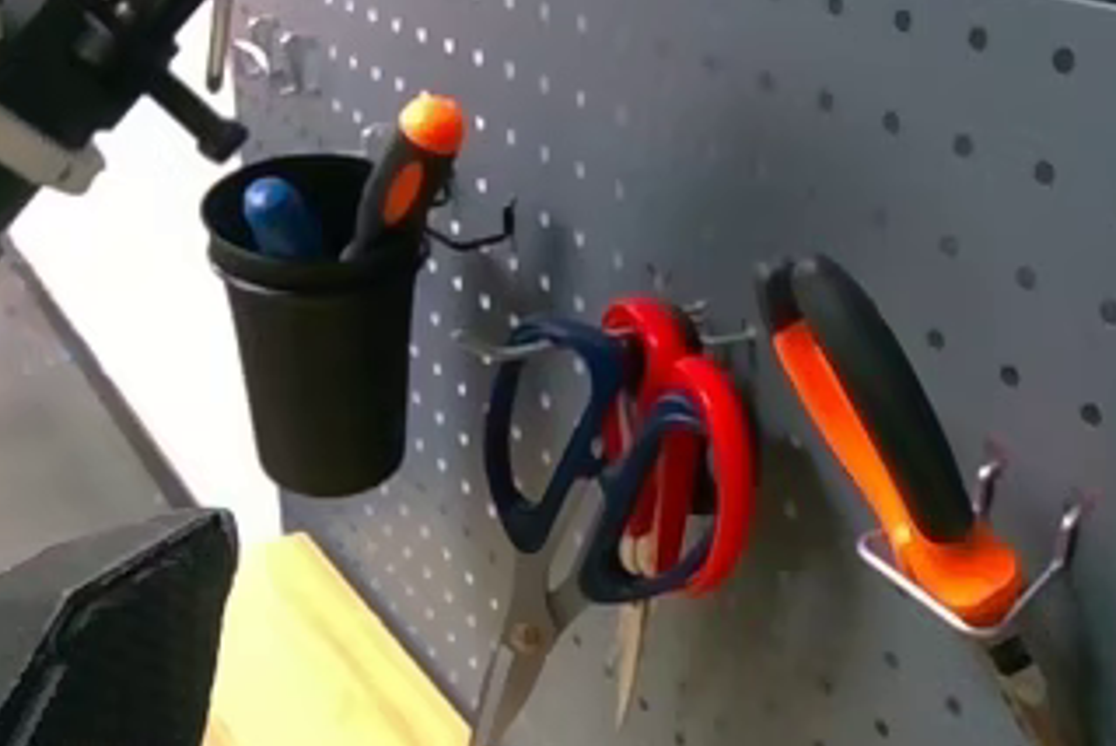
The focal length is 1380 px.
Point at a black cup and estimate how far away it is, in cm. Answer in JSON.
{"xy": [327, 327], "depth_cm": 45.8}
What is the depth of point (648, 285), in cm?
44.5
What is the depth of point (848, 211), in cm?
35.4
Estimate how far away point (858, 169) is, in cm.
34.7
